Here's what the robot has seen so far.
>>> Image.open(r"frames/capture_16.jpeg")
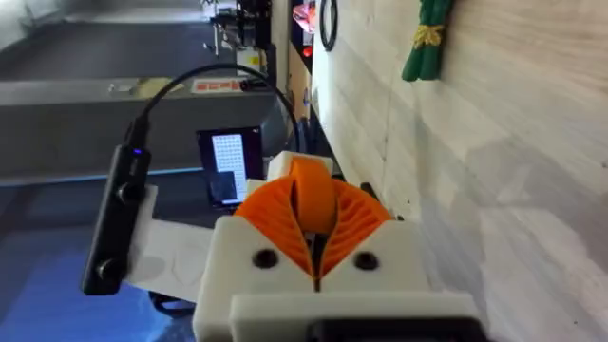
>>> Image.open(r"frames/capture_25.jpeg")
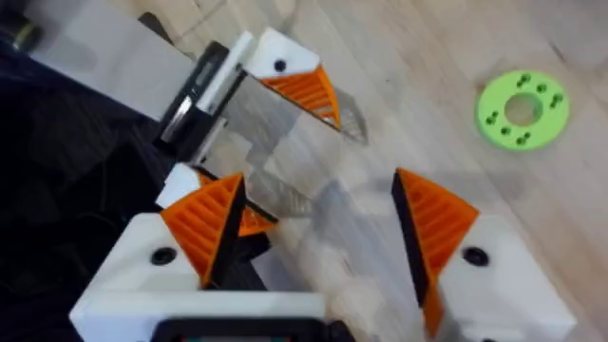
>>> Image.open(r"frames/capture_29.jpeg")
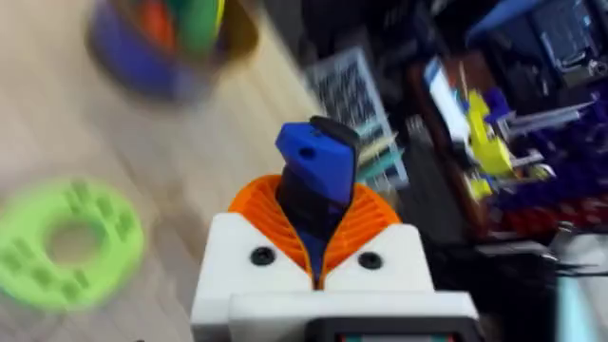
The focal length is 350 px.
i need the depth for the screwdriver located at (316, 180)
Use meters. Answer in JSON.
{"estimate_m": 0.16}
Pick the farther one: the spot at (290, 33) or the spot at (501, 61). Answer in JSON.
{"estimate": "spot at (501, 61)"}
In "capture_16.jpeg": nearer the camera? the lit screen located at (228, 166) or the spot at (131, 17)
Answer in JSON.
{"estimate": "lit screen located at (228, 166)"}
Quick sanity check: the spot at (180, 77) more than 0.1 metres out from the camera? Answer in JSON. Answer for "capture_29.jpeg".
{"estimate": true}
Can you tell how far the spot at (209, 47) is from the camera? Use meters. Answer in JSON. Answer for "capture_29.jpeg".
{"estimate_m": 0.31}
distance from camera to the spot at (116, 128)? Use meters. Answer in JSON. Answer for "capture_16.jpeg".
{"estimate_m": 3.41}
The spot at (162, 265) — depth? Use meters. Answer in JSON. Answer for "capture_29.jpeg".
{"estimate_m": 0.29}
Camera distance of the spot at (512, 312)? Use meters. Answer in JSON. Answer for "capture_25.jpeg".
{"estimate_m": 0.09}
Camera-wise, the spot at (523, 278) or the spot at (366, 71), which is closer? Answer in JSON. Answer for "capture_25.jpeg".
{"estimate": "spot at (523, 278)"}
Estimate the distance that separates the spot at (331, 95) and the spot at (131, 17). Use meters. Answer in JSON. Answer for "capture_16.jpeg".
{"estimate_m": 6.06}
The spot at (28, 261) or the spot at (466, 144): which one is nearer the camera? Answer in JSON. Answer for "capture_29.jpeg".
{"estimate": "spot at (28, 261)"}
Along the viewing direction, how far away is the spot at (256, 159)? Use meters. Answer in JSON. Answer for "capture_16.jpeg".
{"estimate_m": 2.05}
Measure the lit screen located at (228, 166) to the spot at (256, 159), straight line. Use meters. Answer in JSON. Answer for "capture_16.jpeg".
{"estimate_m": 0.17}
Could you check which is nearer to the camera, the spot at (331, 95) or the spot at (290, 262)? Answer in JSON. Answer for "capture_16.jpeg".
{"estimate": "spot at (290, 262)"}
